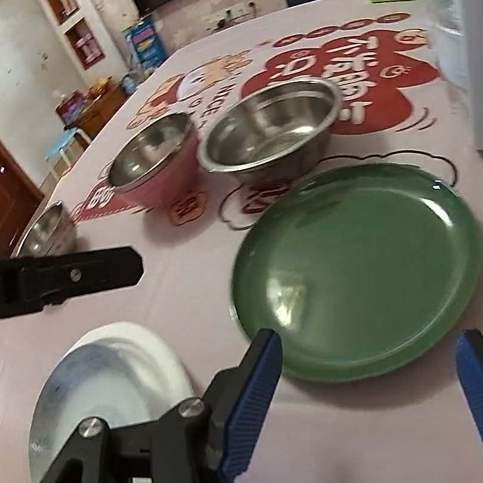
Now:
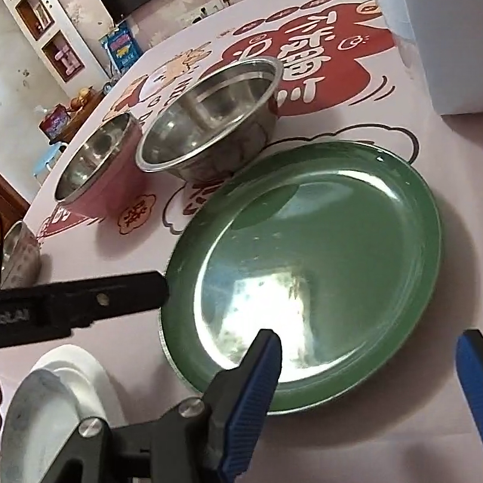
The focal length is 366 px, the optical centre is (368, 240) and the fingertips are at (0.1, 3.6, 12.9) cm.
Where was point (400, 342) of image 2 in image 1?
[435, 340]
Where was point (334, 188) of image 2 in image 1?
[392, 207]
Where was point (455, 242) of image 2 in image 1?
out of view
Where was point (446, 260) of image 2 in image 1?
[482, 273]
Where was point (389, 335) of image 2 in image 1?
[425, 334]
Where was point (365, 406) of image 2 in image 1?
[392, 396]
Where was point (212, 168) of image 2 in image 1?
[272, 175]
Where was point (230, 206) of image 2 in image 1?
[292, 212]
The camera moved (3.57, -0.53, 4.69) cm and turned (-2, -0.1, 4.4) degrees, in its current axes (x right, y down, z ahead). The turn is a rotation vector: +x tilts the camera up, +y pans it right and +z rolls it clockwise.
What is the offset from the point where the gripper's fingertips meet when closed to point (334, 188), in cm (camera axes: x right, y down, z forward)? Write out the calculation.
Match in image 1: (392, 207)
Lens distortion: small
With the camera's turn undone = (392, 207) rotated by (2, 0.1, -4.4) degrees = (390, 192)
Disparity in x = 390 − 334 = 56 px
Pixels from centre = 390 − 368 = 22 px
Depth = (focal length × move right − pixels from centre × move ahead) ÷ disparity = (366 × 3.57 − 22 × 4.69) ÷ 56 = (1306.62 − 103.18) ÷ 56 = 1203.44 ÷ 56 = 21.5 cm
Right of the camera = (x − centre x) × depth ÷ focal length = (334 − 368) × 21.5 ÷ 366 = -2.0 cm
Down from the camera = (y − centre y) × depth ÷ focal length = (188 − 240) × 21.5 ÷ 366 = -3.1 cm
From the fingertips = (right, down, depth) − fingertips = (-2.0, -3.1, 21.5) − (0.1, 3.6, 12.9) = (-2.1, -6.7, 8.6) cm
Would closing now pinch that exact spot? no
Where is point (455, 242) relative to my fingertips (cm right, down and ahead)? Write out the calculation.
Match in image 1: out of view, so can't triangulate
Depth by eye ≈ 19.2 cm
Right of the camera = (x − centre x) × depth ÷ focal length = (455 − 368) × 19.2 ÷ 366 = 4.6 cm
Down from the camera = (y − centre y) × depth ÷ focal length = (242 − 240) × 19.2 ÷ 366 = 0.1 cm
From the fingertips = (right, down, depth) − fingertips = (4.6, 0.1, 19.2) − (0.1, 3.6, 12.9) = (4.5, -3.5, 6.3) cm
Would closing now pinch that exact spot? no
